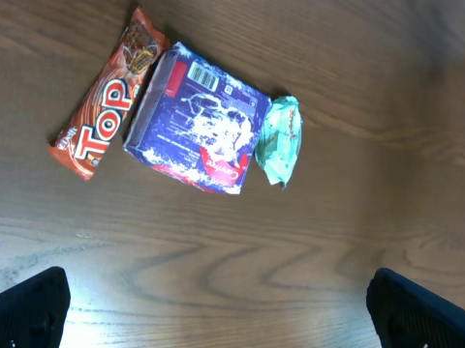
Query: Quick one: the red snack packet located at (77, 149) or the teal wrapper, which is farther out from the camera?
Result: The teal wrapper
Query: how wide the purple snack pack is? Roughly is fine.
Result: 13 cm
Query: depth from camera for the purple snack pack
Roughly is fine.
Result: 32 cm
